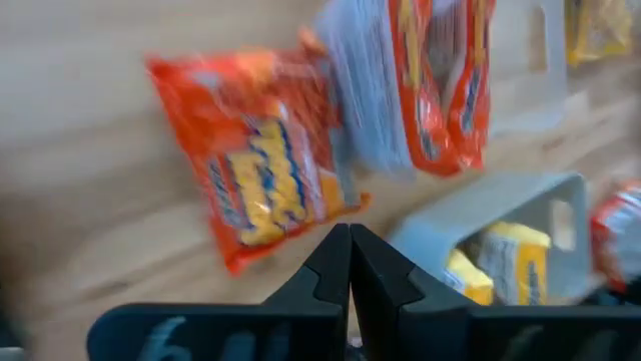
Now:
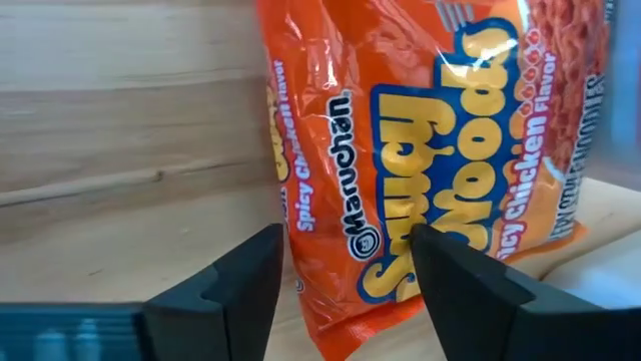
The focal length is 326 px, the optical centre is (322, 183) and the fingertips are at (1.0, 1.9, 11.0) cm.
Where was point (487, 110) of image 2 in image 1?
[279, 153]
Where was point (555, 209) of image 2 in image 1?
[339, 190]
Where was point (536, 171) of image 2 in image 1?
[318, 175]
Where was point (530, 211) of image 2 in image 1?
[324, 193]
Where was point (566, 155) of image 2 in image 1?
[331, 164]
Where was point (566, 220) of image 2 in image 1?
[351, 194]
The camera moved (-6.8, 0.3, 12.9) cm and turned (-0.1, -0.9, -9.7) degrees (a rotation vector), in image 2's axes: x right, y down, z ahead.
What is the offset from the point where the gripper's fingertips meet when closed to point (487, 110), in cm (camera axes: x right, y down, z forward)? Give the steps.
In image 1: (279, 153)
Lens distortion: small
Without the rotation = (279, 153) rotated by (0.1, 0.9, 9.7) degrees = (290, 146)
Parallax in x = 290 − 487 = -197 px
Pixels from centre = 290 − 322 = -32 px
Depth = (focal length × move right − pixels from centre × move ahead) / parallax = (326 × (-6.8) − (-32) × 12.9) / (-197) = (-2216.8 − (-412.8)) / (-197) = -1804 / (-197) = 9.2 cm
Right of the camera = (x − centre x) × depth / focal length = (487 − 322) × 9.2 / 326 = 4.7 cm
Down from the camera = (y − centre y) × depth / focal length = (110 − 183) × 9.2 / 326 = -2.1 cm
Offset = (right, down, depth) − fingertips = (4.7, -2.1, 9.2) − (1.0, 1.9, 11.0) = (3.7, -4.0, -1.8) cm
Is that point where the fingertips would close? no
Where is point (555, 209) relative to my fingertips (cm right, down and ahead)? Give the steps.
In image 1: (339, 190)
Lens distortion: small
Without the rotation = (339, 190) rotated by (0.1, 0.9, 9.7) degrees = (343, 193)
Parallax in x = 343 − 555 = -212 px
Pixels from centre = 343 − 322 = 21 px
Depth = (focal length × move right − pixels from centre × move ahead) / parallax = (326 × (-6.8) − 21 × 12.9) / (-212) = (-2216.8 − 270.9) / (-212) = -2487.7 / (-212) = 11.7 cm
Right of the camera = (x − centre x) × depth / focal length = (555 − 322) × 11.7 / 326 = 8.4 cm
Down from the camera = (y − centre y) × depth / focal length = (209 − 183) × 11.7 / 326 = 0.9 cm
Offset = (right, down, depth) − fingertips = (8.4, 0.9, 11.7) − (1.0, 1.9, 11.0) = (7.4, -1.0, 0.7) cm
Is that point where the fingertips would close? no
